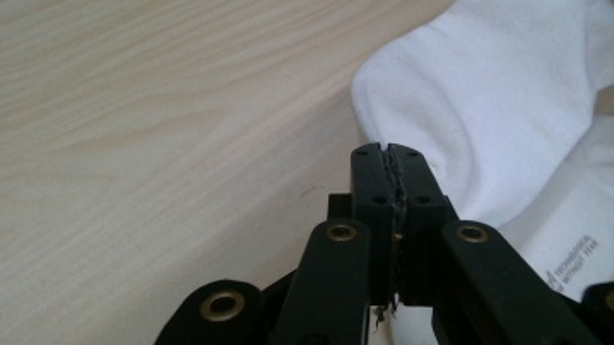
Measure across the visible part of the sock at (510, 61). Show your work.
True span ~ 7.5 cm
Opposite edges: (448, 9), (587, 126)
Span in pixels = sqrt((587 - 448)**2 + (126 - 9)**2) = 182 px
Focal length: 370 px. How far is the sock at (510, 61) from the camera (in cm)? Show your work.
Distance from the camera = focal length * true span / span in pixels = 370 * 7.5 / 182 = 15.2 cm
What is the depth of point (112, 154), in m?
0.165
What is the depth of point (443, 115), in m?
0.125
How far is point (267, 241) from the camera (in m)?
0.159
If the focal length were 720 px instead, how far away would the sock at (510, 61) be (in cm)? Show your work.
Distance from the camera = focal length * true span / span in pixels = 720 * 7.5 / 182 = 29.7 cm
